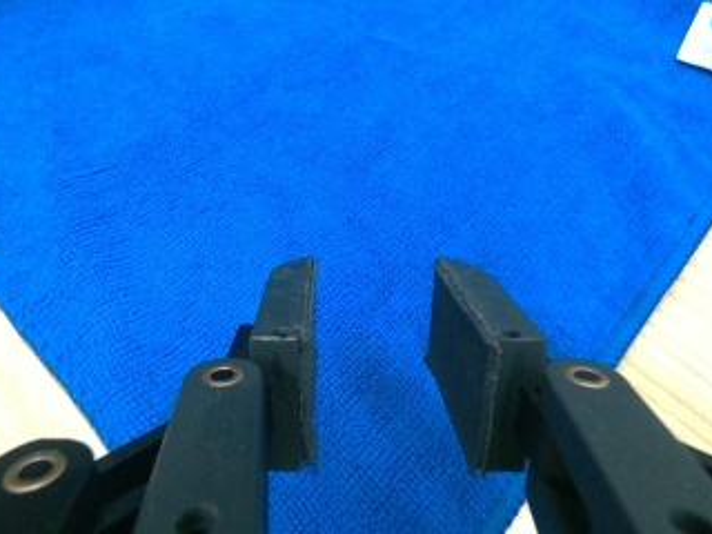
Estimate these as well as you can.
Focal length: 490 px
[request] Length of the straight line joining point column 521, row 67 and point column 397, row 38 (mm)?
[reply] 53
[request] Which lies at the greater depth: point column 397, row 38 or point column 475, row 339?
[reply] point column 397, row 38
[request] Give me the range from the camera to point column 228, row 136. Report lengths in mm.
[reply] 174
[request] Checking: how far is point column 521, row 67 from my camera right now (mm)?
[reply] 204
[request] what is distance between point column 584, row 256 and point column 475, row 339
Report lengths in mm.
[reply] 100
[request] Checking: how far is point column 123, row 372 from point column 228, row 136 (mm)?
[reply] 90
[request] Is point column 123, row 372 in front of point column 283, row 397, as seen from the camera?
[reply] no
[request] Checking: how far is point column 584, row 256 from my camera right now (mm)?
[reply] 161
